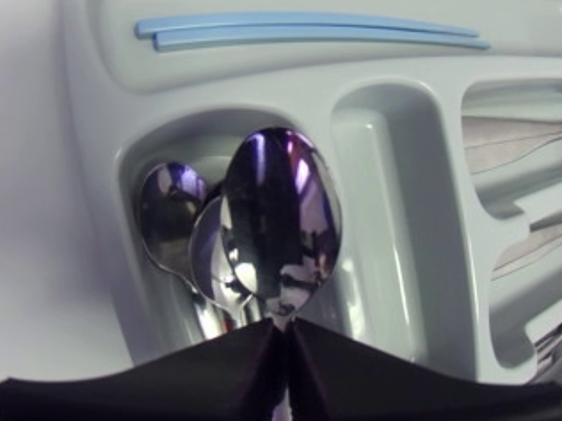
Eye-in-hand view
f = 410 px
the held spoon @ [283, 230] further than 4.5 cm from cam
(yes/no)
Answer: Yes
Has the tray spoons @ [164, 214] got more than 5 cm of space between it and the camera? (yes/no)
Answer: Yes
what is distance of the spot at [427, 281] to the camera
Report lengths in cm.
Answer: 15.3 cm
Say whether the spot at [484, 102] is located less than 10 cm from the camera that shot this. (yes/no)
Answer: No
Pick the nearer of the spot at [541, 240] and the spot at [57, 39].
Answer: The spot at [57, 39]
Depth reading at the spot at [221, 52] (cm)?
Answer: 15.1 cm
